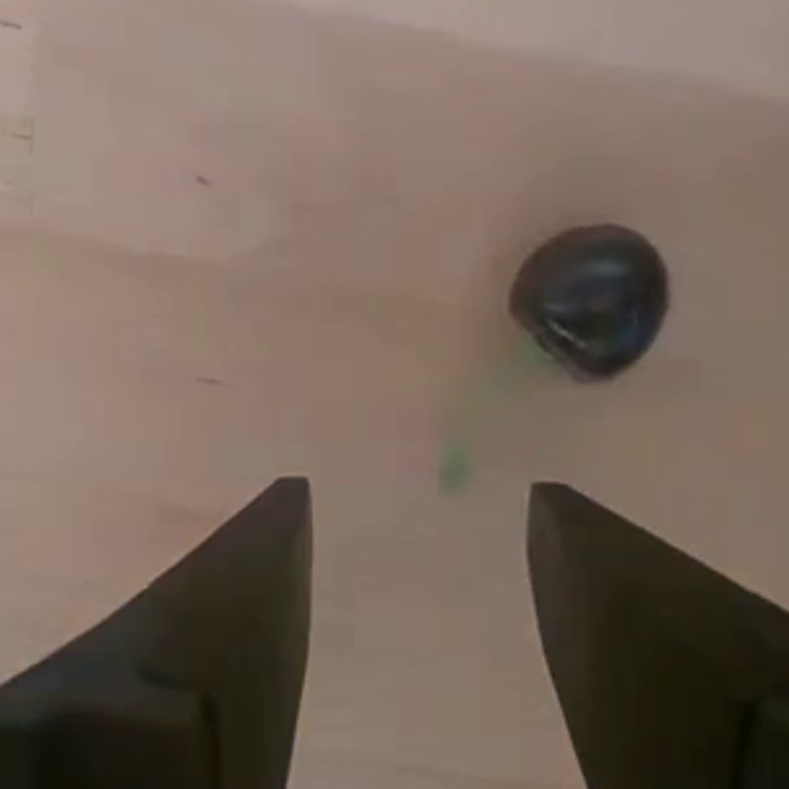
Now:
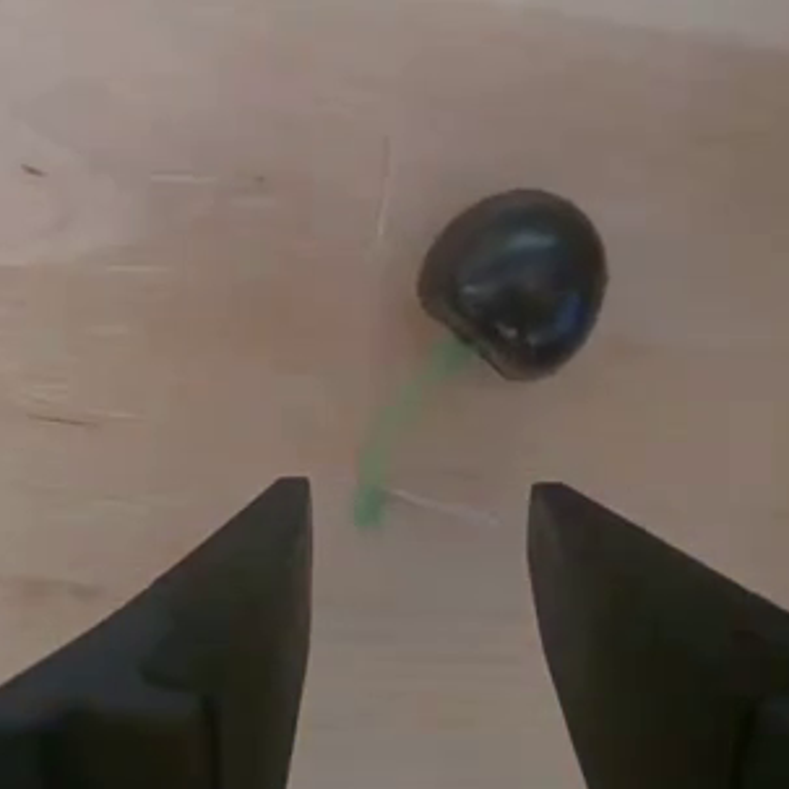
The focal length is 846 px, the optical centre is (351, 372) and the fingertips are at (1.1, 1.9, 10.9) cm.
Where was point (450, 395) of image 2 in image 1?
[526, 390]
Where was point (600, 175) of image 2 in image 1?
[676, 212]
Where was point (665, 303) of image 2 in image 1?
[723, 326]
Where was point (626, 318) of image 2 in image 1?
[687, 338]
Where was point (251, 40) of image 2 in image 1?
[385, 86]
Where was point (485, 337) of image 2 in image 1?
[560, 346]
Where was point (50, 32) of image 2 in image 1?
[225, 72]
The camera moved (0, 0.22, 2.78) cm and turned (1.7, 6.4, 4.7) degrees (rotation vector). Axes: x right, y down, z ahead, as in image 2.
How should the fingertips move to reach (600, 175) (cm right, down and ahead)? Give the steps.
Same point in image 1: (676, 212)
Lens distortion: small
With the camera's turn undone = (676, 212) rotated by (-1.7, -6.4, -4.7) degrees = (558, 222)
Disparity in y = 222 - 175 = 47 px
Pixels from centre = 222 - 372 = -150 px
Depth = (focal length * move down - pixels from centre * move ahead) / disparity = (846 * 0.22 - (-150) * 2.78) / 47 = (186.12 - (-417)) / 47 = 603.12 / 47 = 12.8 cm
Right of the camera = (x - centre x) * depth / focal length = (600 - 351) * 12.8 / 846 = 3.8 cm
Down from the camera = (y - centre y) * depth / focal length = (175 - 372) * 12.8 / 846 = -3.0 cm
Offset = (right, down, depth) - fingertips = (3.8, -3.0, 12.8) - (1.1, 1.9, 10.9) = (2.7, -4.9, 1.9) cm
Is that point where the fingertips would close? no
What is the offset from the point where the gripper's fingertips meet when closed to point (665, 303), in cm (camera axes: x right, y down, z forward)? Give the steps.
Same point in image 1: (723, 326)
Lens distortion: small
With the camera's turn undone = (723, 326) rotated by (-1.7, -6.4, -4.7) degrees = (611, 327)
Disparity in x = 611 - 665 = -54 px
Pixels from centre = 611 - 351 = 260 px
Depth = (focal length * move right - pixels from centre * move ahead) / disparity = (846 * 0 - 260 * 2.78) / (-54) = (0 - 722.8) / (-54) = -722.8 / (-54) = 13.4 cm
Right of the camera = (x - centre x) * depth / focal length = (665 - 351) * 13.4 / 846 = 5.0 cm
Down from the camera = (y - centre y) * depth / focal length = (303 - 372) * 13.4 / 846 = -1.1 cm
Offset = (right, down, depth) - fingertips = (5.0, -1.1, 13.4) - (1.1, 1.9, 10.9) = (3.9, -3.0, 2.5) cm
Is that point where the fingertips would close? no
